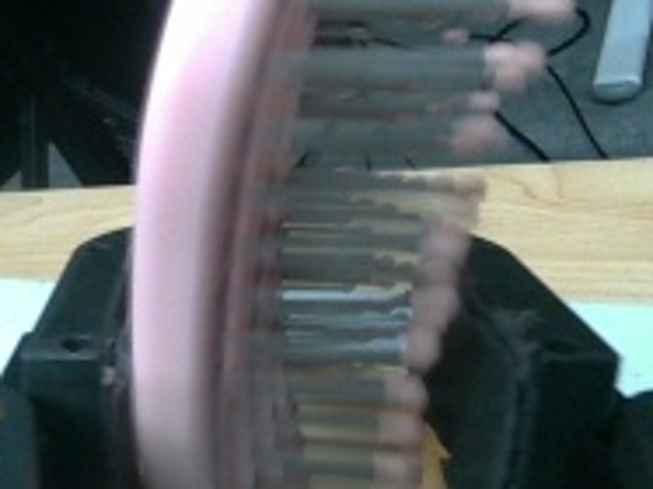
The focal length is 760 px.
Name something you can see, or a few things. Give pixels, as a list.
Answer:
- hairbrush (291, 267)

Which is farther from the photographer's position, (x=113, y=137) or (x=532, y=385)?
(x=113, y=137)

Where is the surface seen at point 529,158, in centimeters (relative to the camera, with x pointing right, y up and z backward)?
(31.2, 13.5, -126.4)

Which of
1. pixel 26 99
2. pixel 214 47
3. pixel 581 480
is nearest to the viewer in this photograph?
pixel 214 47

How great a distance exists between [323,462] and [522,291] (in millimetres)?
30

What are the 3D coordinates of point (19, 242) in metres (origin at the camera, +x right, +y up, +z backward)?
(-0.195, 0.001, -0.458)

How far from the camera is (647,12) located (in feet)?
4.544

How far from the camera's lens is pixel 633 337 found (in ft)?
0.864

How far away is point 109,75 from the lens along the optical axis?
4.727 ft

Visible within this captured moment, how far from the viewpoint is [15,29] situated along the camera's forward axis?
124.7cm

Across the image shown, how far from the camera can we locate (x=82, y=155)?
1427 mm

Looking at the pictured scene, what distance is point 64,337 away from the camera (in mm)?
73

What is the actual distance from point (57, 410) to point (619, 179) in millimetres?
311

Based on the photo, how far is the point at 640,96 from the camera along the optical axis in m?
1.291

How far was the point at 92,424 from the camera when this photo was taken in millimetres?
71

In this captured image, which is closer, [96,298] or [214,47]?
[214,47]

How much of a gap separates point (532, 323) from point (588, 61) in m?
1.416

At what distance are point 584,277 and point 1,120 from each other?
4.415ft
